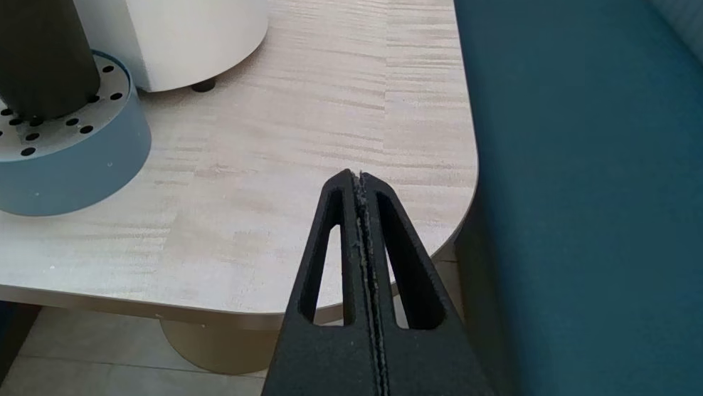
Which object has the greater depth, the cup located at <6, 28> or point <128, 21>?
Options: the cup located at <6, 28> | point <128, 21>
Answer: point <128, 21>
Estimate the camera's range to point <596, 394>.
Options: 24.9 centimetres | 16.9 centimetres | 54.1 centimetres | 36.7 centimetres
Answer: 54.1 centimetres
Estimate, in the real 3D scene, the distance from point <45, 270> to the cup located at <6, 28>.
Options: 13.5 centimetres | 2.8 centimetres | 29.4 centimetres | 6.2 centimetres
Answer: 13.5 centimetres
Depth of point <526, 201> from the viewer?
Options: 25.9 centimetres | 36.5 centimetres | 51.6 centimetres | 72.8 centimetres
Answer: 72.8 centimetres
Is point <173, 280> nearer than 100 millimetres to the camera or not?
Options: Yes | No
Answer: No
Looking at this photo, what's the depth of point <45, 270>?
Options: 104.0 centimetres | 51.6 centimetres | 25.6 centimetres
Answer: 25.6 centimetres
